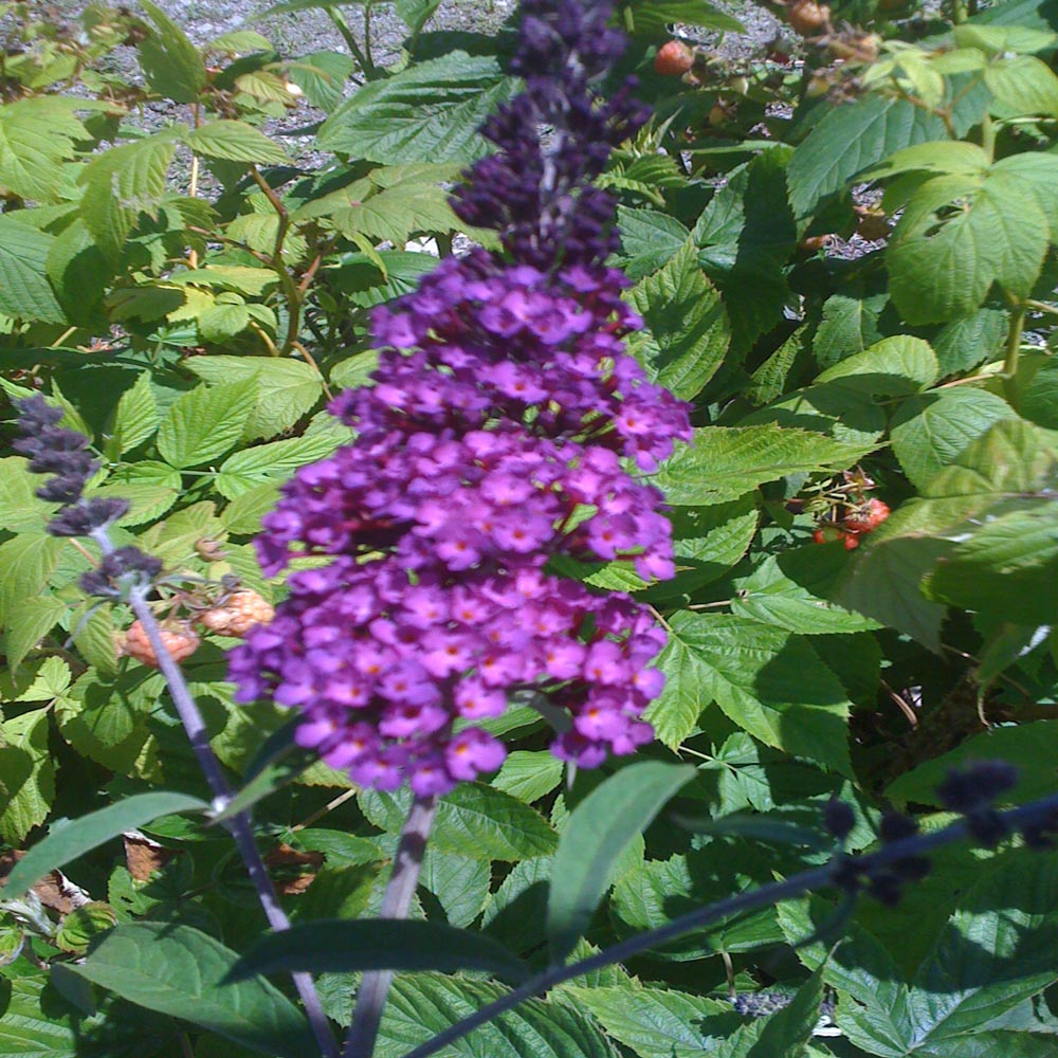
- Which has the lower depth value, the dark purple bud cluster at x=70, y=493 or the narrow gray-green leaf at x=376, y=950?
(A) the narrow gray-green leaf
(B) the dark purple bud cluster
- (A)
- Which of the unripe orange raspberry at x=169, y=638 and the spot at x=122, y=304 is the camera farther from?
(A) the spot at x=122, y=304
(B) the unripe orange raspberry at x=169, y=638
- (A)
- How far from the camera would you say the spot at x=1017, y=251 is?
(A) 24.7 inches
(B) 15.3 inches
(C) 39.9 inches
(D) 9.5 inches
- (B)
- From the camera, how far is the spot at x=484, y=366?
(A) 11.4 inches
(B) 6.4 inches
- (A)
